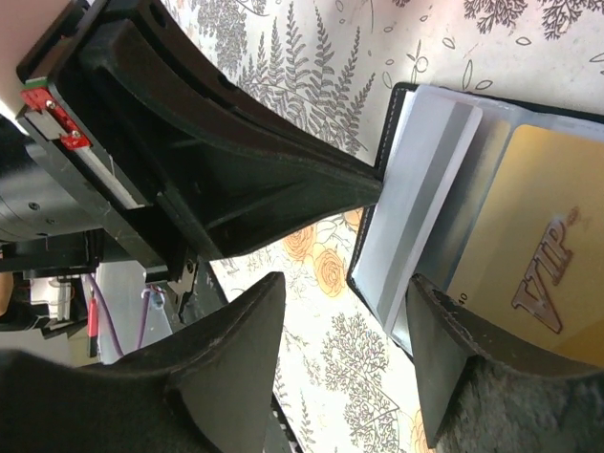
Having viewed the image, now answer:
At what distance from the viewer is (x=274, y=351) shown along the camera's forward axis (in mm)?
128

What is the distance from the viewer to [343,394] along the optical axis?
0.749 feet

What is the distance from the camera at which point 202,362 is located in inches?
2.82

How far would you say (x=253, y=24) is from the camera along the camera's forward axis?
0.980 feet

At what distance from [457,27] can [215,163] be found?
0.363 feet

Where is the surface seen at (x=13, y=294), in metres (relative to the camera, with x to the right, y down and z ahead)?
(-0.859, 0.206, 1.329)

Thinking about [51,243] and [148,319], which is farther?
[148,319]

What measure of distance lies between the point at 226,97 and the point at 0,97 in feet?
0.227

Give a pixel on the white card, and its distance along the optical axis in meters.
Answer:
[420, 202], 0.145 meters

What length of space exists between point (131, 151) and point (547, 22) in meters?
0.145

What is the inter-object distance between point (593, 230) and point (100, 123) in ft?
0.460

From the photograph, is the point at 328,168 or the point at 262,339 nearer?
the point at 262,339

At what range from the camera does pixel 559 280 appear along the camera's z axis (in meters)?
0.102

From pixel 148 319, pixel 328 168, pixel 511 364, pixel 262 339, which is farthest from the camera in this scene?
pixel 148 319

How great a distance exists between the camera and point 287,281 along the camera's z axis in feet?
0.896

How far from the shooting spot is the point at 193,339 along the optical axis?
0.287 feet

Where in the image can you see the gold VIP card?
[597, 236]

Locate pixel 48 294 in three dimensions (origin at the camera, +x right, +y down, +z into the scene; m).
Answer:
(-0.756, 0.206, 1.318)

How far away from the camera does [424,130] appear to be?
154 millimetres
